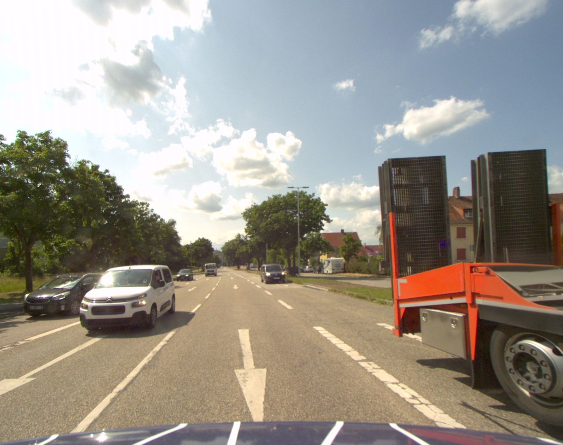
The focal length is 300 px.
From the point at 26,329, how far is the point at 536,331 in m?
11.6

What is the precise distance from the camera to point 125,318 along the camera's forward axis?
6.58m

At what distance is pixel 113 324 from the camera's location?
6.50 m

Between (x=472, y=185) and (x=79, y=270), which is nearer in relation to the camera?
(x=472, y=185)

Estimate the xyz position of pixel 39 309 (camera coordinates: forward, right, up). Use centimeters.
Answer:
(928, -853, -300)

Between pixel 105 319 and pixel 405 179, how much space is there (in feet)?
22.4

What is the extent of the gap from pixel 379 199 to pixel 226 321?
585 centimetres

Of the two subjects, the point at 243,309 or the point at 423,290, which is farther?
the point at 243,309

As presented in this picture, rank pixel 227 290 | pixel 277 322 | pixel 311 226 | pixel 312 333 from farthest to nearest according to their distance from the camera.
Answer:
1. pixel 311 226
2. pixel 227 290
3. pixel 277 322
4. pixel 312 333

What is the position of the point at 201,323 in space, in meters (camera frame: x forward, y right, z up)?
(8.63, -2.44, -3.05)

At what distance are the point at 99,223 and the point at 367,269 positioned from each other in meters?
34.1

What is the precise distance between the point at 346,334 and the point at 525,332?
477cm

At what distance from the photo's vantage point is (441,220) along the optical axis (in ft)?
16.9

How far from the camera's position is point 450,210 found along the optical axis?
5.14 meters

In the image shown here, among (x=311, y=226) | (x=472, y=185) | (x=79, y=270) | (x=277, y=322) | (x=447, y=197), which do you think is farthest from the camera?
(x=79, y=270)

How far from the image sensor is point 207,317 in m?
9.65

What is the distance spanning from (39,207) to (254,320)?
52.6ft

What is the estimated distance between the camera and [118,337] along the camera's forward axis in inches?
270

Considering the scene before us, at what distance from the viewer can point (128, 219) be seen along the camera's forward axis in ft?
97.4

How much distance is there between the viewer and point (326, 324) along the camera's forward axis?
8358 mm

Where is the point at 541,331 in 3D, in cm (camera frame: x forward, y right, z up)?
(265, 205, -89)

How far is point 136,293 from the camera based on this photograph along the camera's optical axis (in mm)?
7346
